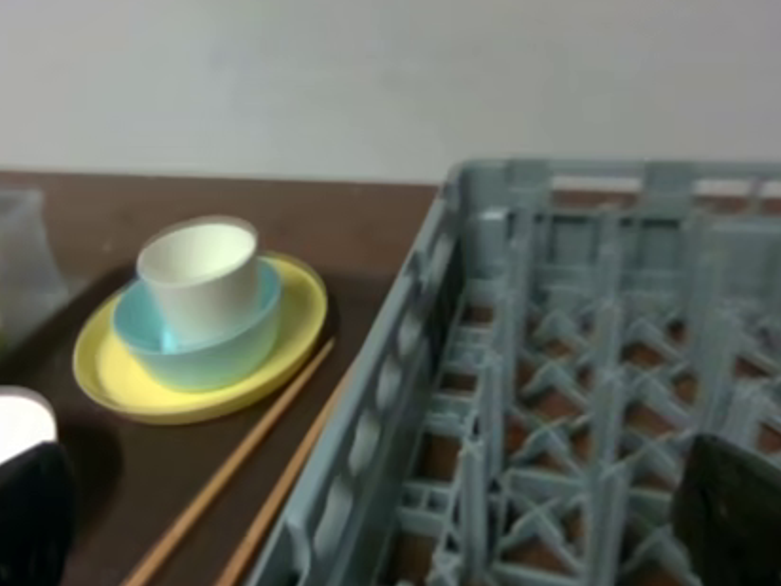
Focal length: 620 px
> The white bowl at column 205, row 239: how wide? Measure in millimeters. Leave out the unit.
70
